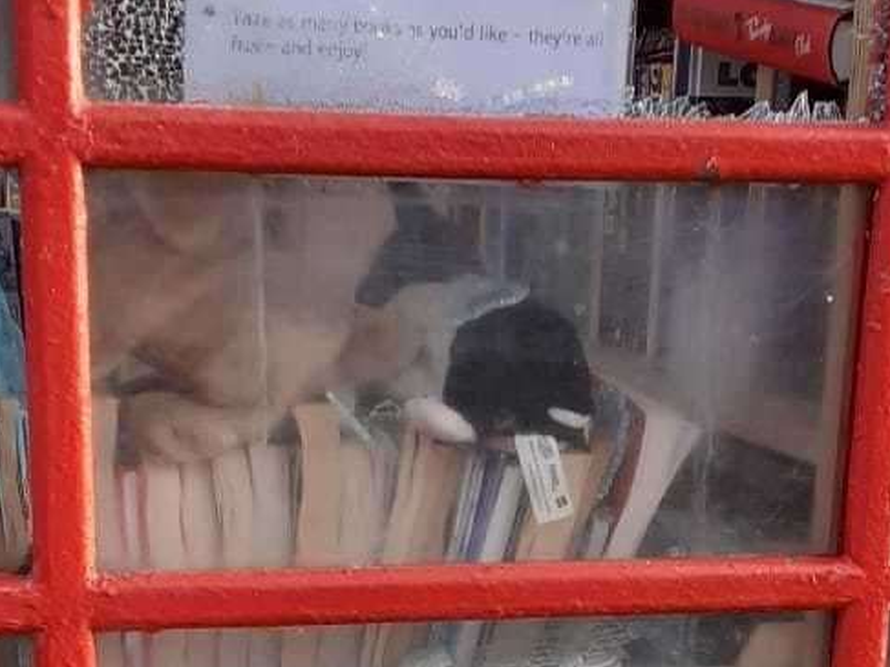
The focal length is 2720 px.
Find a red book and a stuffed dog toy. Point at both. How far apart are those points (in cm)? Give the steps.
Red book: at (768, 24), depth: about 176.5 cm
Stuffed dog toy: at (306, 313), depth: about 168.7 cm
Gap across the image: about 35.7 cm
Depth gap = 176.5 - 168.7 = 7.8 cm
Distance = sqrt(gap across the image^2 + depth gap^2) = sqrt(35.7^2 + 7.8^2) = 36.5 cm
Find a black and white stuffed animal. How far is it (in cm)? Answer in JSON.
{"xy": [474, 342], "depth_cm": 171.9}
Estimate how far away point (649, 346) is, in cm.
174.3
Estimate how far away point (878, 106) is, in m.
1.67
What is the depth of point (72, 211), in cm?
157.0
